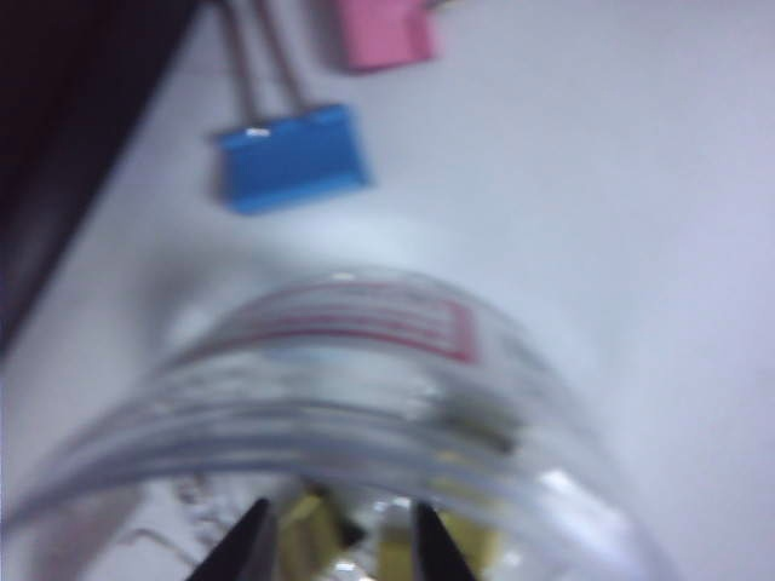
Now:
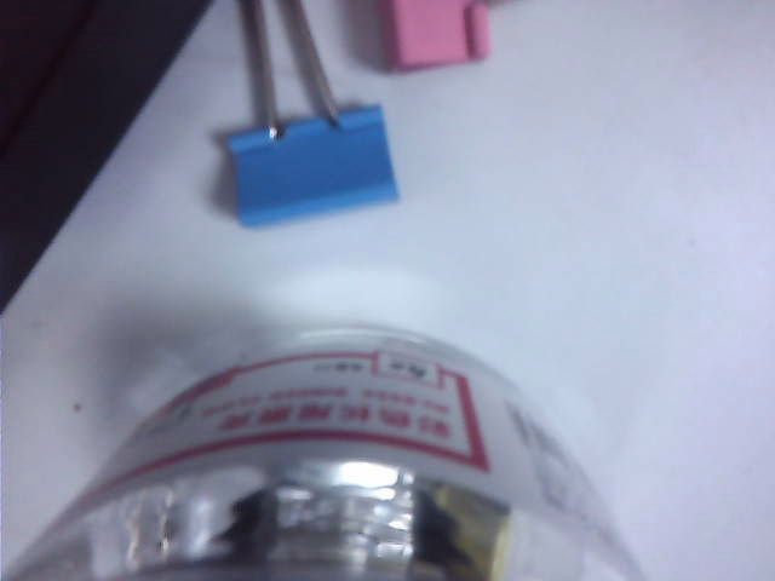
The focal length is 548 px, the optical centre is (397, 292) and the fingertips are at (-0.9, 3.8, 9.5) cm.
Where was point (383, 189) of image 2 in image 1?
[353, 177]
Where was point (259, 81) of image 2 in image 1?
[243, 89]
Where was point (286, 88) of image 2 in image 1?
[266, 93]
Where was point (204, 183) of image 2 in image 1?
[203, 178]
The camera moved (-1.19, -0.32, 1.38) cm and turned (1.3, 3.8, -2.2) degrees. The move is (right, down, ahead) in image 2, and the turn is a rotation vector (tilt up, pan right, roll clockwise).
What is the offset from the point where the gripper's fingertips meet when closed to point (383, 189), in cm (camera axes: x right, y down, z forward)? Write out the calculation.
In image 1: (353, 177)
Lens distortion: small
With the camera's turn undone = (353, 177) rotated by (-1.3, -3.8, 2.2) degrees = (321, 187)
Parallax in x = 321 - 383 = -62 px
Pixels from centre = 321 - 397 = -76 px
Depth = (focal length * move right - pixels from centre * move ahead) / parallax = (548 * (-1.19) - (-76) * 1.38) / (-62) = (-652.12 - (-104.88)) / (-62) = -547.24 / (-62) = 8.8 cm
Right of the camera = (x - centre x) * depth / focal length = (383 - 397) * 8.8 / 548 = -0.2 cm
Down from the camera = (y - centre y) * depth / focal length = (189 - 292) * 8.8 / 548 = -1.7 cm
From the fingertips = (right, down, depth) - fingertips = (-0.2, -1.7, 8.8) - (-0.9, 3.8, 9.5) = (0.7, -5.5, -0.7) cm
Would the fingertips close on that exact spot? no
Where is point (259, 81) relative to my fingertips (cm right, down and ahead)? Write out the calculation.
In image 1: (243, 89)
Lens distortion: small
With the camera's turn undone = (243, 89) rotated by (-1.3, -3.8, 2.2) degrees = (212, 92)
Parallax in x = 212 - 259 = -47 px
Pixels from centre = 212 - 397 = -185 px
Depth = (focal length * move right - pixels from centre * move ahead) / parallax = (548 * (-1.19) - (-185) * 1.38) / (-47) = (-652.12 - (-255.3)) / (-47) = -396.82 / (-47) = 8.4 cm
Right of the camera = (x - centre x) * depth / focal length = (259 - 397) * 8.4 / 548 = -2.1 cm
Down from the camera = (y - centre y) * depth / focal length = (81 - 292) * 8.4 / 548 = -3.2 cm
From the fingertips = (right, down, depth) - fingertips = (-2.1, -3.2, 8.4) - (-0.9, 3.8, 9.5) = (-1.2, -7.0, -1.1) cm
Would the fingertips close on that exact spot? no
